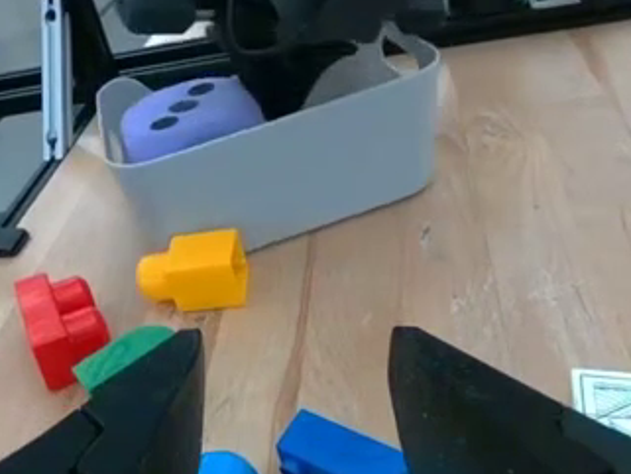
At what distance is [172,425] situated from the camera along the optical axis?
0.075 m

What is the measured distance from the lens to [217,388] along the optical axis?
301mm

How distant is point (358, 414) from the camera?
0.917 ft

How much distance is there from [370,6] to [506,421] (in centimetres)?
26.1

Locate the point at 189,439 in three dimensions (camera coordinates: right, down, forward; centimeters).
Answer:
(-1.8, 2.8, 8.7)

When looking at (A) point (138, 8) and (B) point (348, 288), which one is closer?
(A) point (138, 8)

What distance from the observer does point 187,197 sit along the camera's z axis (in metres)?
0.342

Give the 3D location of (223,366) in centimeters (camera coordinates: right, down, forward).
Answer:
(-4.7, 6.5, 31.2)

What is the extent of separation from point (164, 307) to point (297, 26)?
0.552 feet

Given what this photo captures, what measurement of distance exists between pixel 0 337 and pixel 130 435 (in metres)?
0.336

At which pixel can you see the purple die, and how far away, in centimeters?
(177, 115), 35.8 centimeters

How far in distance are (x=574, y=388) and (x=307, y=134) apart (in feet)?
0.564

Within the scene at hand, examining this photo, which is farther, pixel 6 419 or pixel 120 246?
pixel 120 246

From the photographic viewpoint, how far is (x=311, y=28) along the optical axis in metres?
0.305

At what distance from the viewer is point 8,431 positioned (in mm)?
297

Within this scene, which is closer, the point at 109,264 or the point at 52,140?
the point at 109,264

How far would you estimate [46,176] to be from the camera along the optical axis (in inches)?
19.93

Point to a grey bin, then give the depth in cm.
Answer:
(339, 142), 34.6 cm

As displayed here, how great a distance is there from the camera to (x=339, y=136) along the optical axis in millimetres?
344
